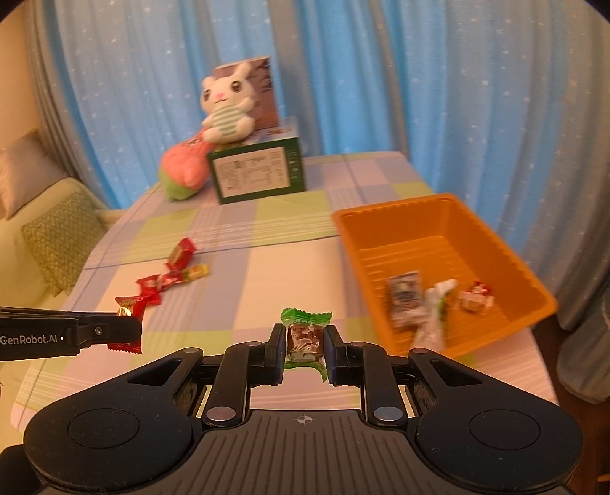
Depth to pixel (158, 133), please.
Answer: 98 cm.
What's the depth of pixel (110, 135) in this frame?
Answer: Close to 105 cm.
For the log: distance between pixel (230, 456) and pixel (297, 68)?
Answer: Approximately 84 cm.
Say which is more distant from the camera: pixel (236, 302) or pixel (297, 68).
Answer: Pixel (297, 68) is the farther one.
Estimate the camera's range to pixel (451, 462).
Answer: The depth is 4 cm.
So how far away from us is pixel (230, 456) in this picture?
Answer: Depth: 4 cm.
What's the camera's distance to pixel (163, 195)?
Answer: 75 cm from the camera.
